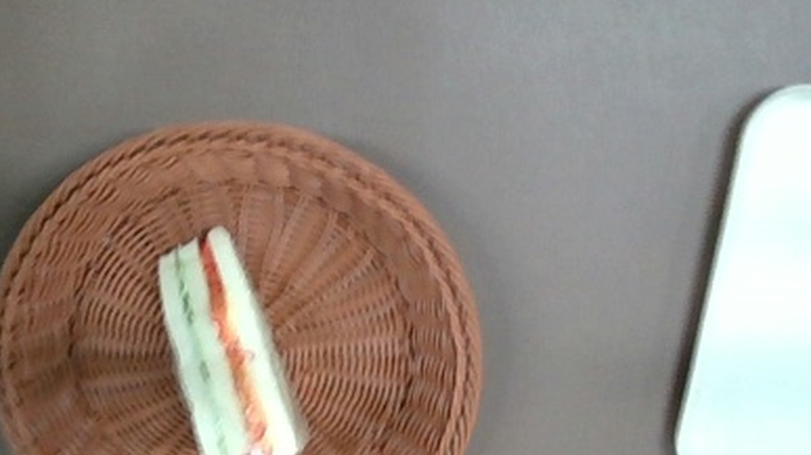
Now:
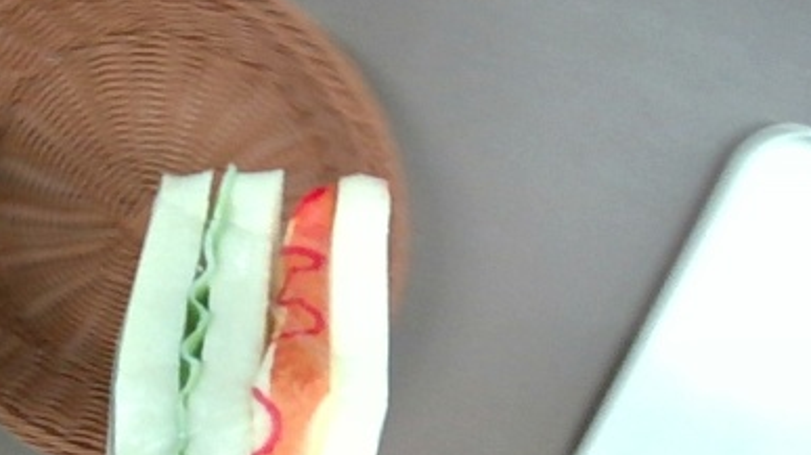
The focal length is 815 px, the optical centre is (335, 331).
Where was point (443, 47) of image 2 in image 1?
[449, 117]
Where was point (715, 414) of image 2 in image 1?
[790, 358]
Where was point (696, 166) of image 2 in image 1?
[708, 149]
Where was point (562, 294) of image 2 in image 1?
[621, 297]
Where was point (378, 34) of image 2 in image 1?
[387, 125]
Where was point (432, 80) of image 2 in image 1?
[448, 149]
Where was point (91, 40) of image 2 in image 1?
[134, 214]
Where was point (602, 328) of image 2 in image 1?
[665, 315]
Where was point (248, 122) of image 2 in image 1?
[296, 240]
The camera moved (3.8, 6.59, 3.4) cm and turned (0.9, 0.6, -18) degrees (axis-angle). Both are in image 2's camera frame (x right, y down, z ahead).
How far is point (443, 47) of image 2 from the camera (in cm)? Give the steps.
Same point in image 1: (449, 117)
Lens distortion: small
Without the rotation = (449, 117) rotated by (-0.9, -0.6, 18) degrees = (498, 175)
Disparity in y = 175 - 47 = 128 px
Pixels from centre = 175 - 331 = -156 px
Depth = (focal length * move down - pixels from centre * move ahead) / disparity = (815 * 6.59 - (-156) * 3.4) / 128 = (5370.85 - (-530.4)) / 128 = 5901.25 / 128 = 46.1 cm
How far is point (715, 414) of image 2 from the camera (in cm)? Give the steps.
Same point in image 1: (790, 358)
Lens distortion: small
Without the rotation = (790, 358) rotated by (-0.9, -0.6, 18) degrees = (747, 508)
Disparity in y = 508 - 414 = 94 px
Pixels from centre = 508 - 331 = 177 px
Depth = (focal length * move down - pixels from centre * move ahead) / disparity = (815 * 6.59 - 177 * 3.4) / 94 = (5370.85 - 601.8) / 94 = 4769.05 / 94 = 50.7 cm
